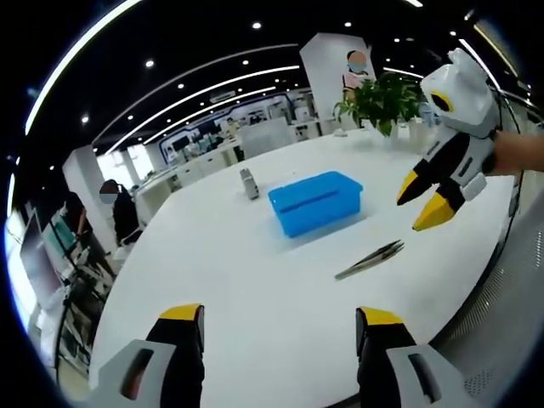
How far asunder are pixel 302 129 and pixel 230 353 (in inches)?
157.81

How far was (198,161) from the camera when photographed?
233.8 cm

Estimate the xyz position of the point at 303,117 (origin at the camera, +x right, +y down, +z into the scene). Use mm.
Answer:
(400, -1956, 3009)

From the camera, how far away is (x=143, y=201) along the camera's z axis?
7.742ft

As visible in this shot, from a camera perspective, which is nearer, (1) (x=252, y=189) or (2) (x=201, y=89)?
(1) (x=252, y=189)

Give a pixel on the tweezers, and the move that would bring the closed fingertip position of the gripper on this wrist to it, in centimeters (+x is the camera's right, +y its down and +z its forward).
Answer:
(371, 259), offset (12.8, -0.1, 12.2)

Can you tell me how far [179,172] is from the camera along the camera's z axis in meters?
2.327

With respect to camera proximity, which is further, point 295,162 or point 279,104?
point 279,104

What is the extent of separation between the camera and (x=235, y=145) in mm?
2525

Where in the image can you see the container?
(316,201)

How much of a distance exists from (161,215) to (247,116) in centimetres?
490.2

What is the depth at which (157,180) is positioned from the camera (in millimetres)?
2525

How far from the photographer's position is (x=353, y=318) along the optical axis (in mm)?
176

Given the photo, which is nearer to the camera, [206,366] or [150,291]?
[206,366]

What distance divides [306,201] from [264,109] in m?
5.317

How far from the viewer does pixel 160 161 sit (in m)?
4.511

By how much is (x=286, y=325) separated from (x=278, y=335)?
17 mm

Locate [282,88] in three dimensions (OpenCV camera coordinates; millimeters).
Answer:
(18, -3981, 4375)

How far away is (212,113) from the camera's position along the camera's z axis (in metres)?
4.317
